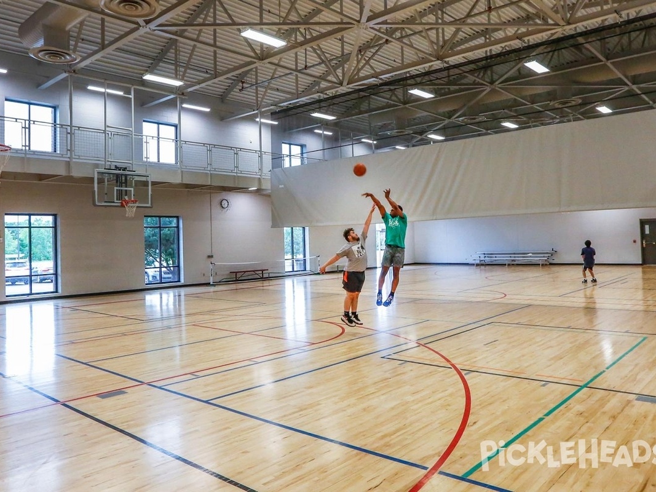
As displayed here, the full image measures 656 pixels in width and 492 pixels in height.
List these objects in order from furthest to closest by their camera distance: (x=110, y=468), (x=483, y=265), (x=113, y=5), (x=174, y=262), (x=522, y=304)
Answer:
(x=483, y=265) > (x=174, y=262) > (x=522, y=304) > (x=113, y=5) > (x=110, y=468)

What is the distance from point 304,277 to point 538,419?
18.8 meters

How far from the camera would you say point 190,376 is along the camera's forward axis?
5847 millimetres

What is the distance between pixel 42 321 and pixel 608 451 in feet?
36.0

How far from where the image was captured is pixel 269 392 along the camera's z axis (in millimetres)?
5110

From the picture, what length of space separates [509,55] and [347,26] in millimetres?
4592

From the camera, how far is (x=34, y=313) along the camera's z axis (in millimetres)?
12370

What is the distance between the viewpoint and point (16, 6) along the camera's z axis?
41.9 ft

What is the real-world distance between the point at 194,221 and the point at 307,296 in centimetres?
724

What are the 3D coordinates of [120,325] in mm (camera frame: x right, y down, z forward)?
(-4159, 1586, 10060)

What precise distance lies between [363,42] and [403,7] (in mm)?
5552

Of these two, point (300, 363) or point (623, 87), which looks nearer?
point (300, 363)

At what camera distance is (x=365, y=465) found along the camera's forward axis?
333cm

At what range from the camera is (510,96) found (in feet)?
48.1

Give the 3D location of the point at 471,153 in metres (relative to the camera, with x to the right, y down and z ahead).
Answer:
(3.80, -2.46, 13.24)

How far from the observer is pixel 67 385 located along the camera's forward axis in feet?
18.3

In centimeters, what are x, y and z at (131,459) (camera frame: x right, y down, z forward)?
(-138, 150, 351)

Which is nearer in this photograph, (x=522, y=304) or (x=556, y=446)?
(x=556, y=446)

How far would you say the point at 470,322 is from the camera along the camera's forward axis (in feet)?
30.4

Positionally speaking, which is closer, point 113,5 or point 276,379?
point 276,379

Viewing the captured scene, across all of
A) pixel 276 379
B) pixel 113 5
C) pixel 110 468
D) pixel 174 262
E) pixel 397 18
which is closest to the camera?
pixel 110 468

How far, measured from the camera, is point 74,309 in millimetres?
13147

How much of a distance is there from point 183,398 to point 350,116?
12984 millimetres
